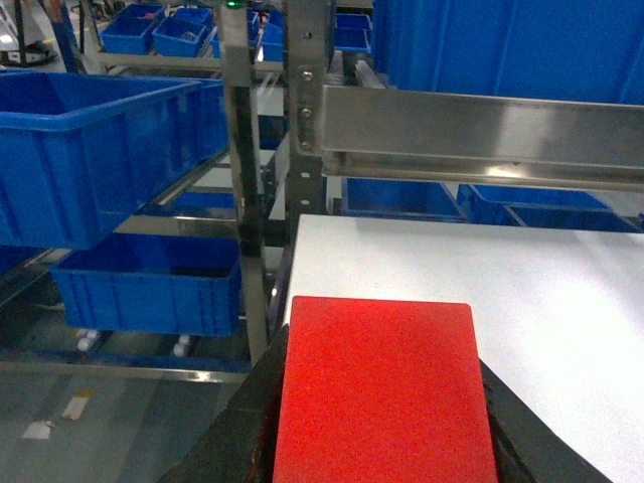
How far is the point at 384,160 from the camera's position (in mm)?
481

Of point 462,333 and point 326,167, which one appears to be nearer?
point 462,333

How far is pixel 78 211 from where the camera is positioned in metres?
0.491

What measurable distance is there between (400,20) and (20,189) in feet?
1.568

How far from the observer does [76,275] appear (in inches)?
35.97

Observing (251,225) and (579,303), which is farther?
(251,225)

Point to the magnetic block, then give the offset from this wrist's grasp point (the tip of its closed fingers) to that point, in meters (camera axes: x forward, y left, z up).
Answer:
[382,391], offset (-0.033, 0.000, -0.001)

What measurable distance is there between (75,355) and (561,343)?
0.979 m

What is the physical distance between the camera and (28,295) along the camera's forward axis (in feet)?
3.447

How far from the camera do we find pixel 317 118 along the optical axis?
57.8 cm

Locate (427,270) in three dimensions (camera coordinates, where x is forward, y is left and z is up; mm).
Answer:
(472, -113, -23)

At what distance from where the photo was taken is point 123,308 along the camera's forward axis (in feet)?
3.135

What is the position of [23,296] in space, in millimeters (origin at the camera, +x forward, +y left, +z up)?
(1043, 795, -120)

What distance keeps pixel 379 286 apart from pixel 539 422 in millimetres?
379

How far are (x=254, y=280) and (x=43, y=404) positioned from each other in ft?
2.716

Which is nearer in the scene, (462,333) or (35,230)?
(462,333)

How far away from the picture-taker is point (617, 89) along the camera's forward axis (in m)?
0.419

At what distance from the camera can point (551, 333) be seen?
15.80 inches

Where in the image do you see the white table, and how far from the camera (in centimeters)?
(483,272), 47.3 centimeters
